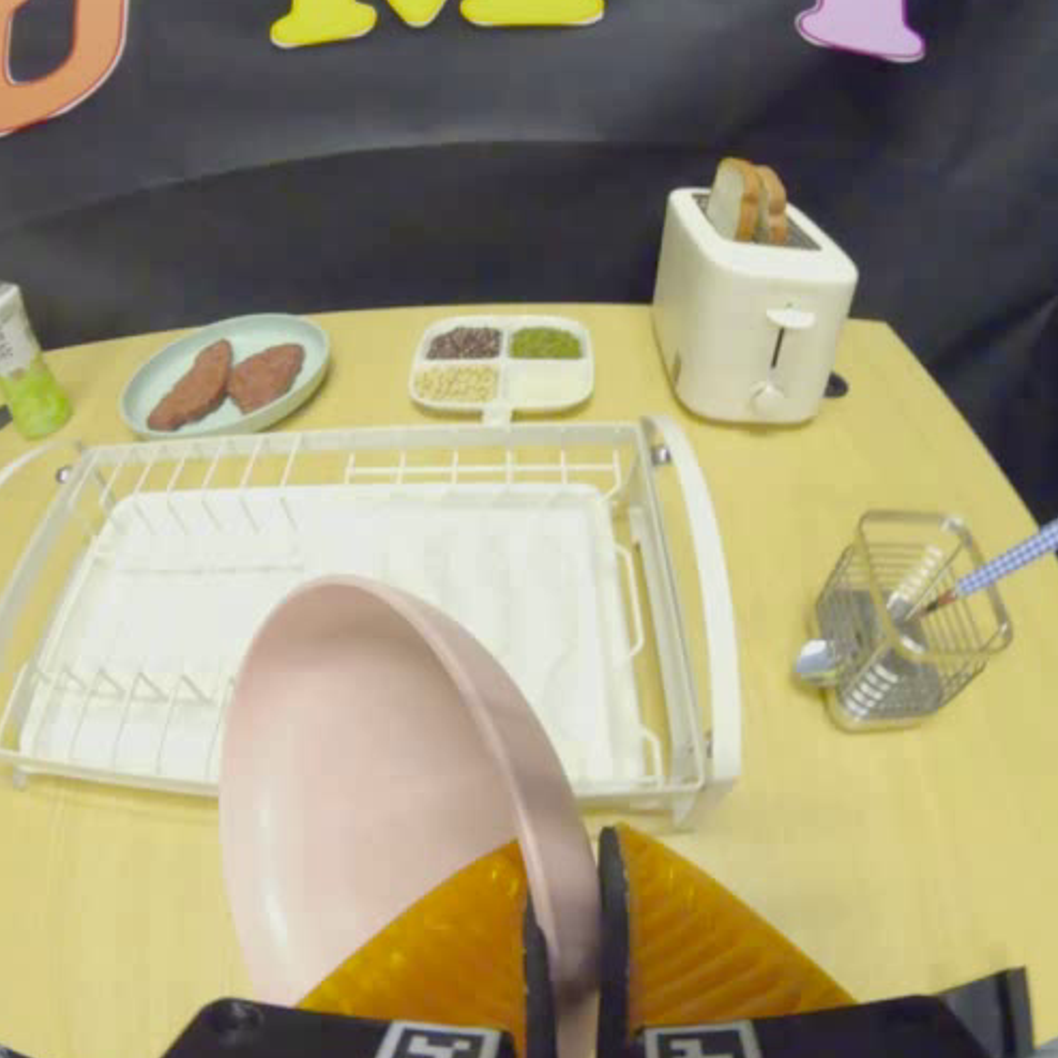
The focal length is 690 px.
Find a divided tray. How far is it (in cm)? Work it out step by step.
Pixel: (502, 363)
Edges: (409, 372), (597, 363)
Apparent size = sqrt((597 - 409)^2 + (372 - 363)^2) = 188 px
Actual size: about 17.2 cm
Distance = focal length * actual size / apparent size = 690 * 17.2 / 188 = 63.1 cm
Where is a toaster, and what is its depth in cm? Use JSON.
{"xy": [752, 307], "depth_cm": 46.0}
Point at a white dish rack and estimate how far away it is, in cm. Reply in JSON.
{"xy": [172, 596], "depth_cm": 40.2}
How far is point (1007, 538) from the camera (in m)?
0.48
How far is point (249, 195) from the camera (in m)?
0.57
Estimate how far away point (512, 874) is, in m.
0.13
